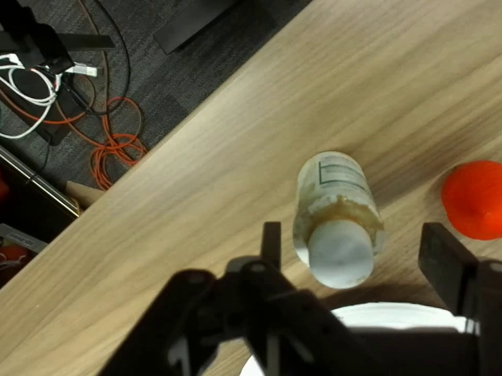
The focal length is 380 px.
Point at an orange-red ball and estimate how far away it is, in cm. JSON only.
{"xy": [486, 192], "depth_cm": 19.7}
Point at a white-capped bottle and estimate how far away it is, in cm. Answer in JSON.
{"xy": [337, 227], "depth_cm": 16.5}
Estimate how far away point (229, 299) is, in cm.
11.4
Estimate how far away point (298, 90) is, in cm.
22.3
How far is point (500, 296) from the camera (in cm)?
10.0
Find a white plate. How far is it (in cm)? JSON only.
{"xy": [370, 315], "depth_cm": 25.2}
